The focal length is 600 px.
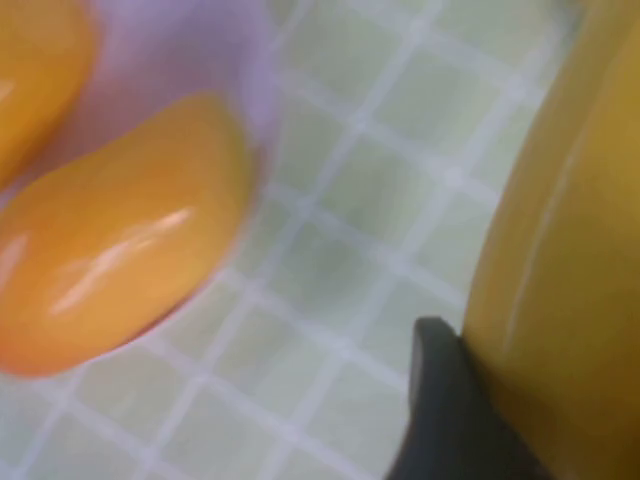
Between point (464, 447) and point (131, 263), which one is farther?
point (131, 263)

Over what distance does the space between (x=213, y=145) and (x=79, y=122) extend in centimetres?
7.9

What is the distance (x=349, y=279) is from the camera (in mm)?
256

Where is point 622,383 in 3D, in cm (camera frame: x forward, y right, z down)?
(7.6, 3.8, 1.6)

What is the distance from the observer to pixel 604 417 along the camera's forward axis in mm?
77

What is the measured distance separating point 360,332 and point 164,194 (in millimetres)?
100

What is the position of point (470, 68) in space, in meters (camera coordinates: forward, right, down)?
(0.251, 0.063, -0.076)

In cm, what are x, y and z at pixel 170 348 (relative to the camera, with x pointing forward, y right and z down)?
(26.6, -6.4, 4.2)

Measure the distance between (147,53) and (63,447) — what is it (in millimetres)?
178

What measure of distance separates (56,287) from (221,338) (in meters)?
0.081

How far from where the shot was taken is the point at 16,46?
0.218 metres

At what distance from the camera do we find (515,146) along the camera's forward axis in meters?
0.247

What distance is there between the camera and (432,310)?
25.1 centimetres

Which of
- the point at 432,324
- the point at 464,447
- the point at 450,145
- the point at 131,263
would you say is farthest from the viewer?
the point at 450,145

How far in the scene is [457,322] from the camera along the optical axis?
9.75 inches

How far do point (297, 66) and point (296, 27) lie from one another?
1.7 cm

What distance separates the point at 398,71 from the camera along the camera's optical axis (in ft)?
0.837

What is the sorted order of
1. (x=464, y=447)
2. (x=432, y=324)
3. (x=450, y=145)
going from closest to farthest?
1. (x=464, y=447)
2. (x=432, y=324)
3. (x=450, y=145)

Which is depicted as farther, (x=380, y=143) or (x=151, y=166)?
(x=380, y=143)

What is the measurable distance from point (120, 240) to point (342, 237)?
0.308 feet

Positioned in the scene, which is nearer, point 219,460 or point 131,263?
point 131,263

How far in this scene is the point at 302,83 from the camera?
26.1 cm

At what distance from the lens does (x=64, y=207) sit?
0.670 feet
